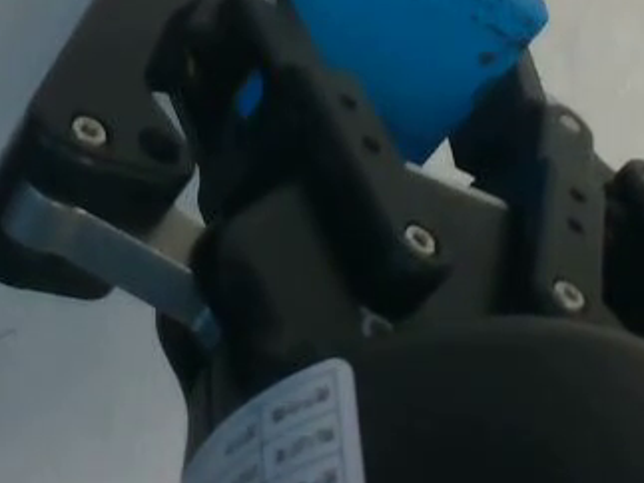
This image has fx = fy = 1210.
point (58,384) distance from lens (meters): 0.458
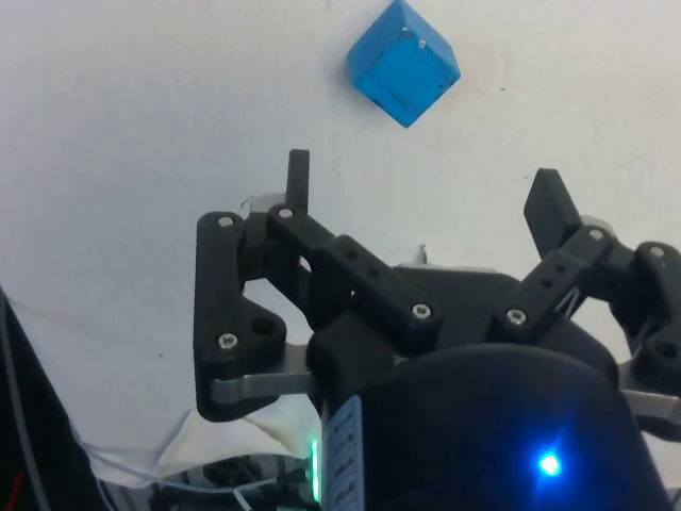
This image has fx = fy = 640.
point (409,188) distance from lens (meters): 0.517
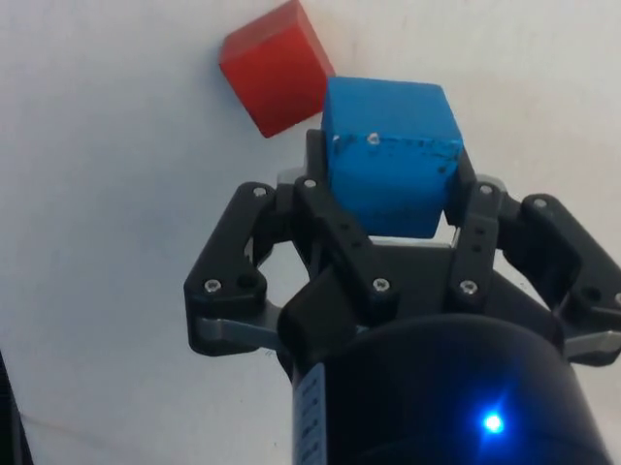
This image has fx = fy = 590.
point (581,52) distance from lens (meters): 0.365
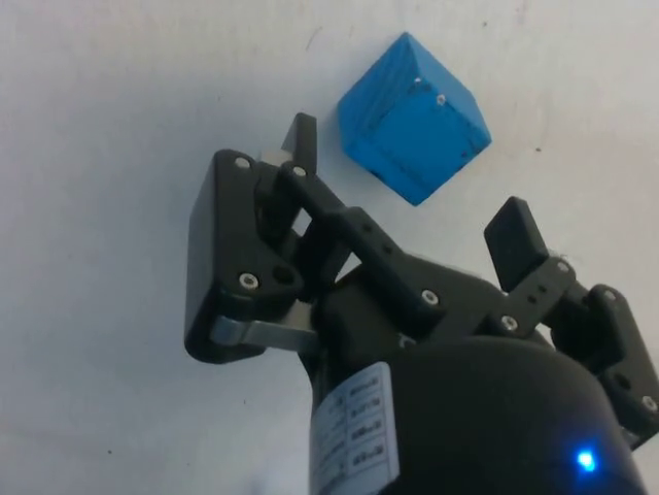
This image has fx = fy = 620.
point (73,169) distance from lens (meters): 0.344
